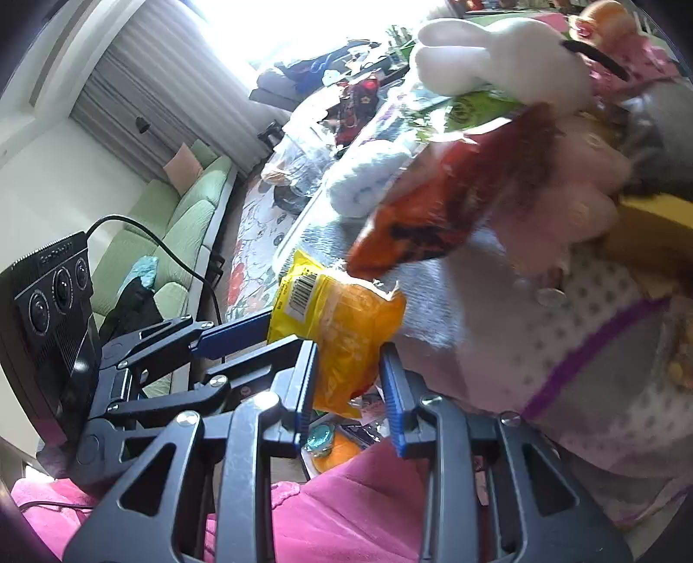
### Tell me the distance between the surface at 339,383 and the surface at 311,250. I need it in centimeters. No need to be exact. Number only.
15

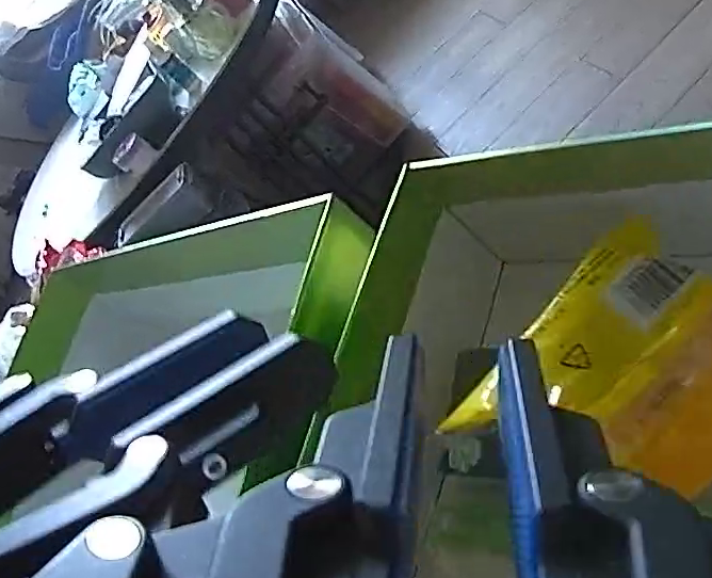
### Tell me the distance between the surface at 81,311 and the surface at 66,134. I need it in centimeters. No need to be exact. Number only.
115

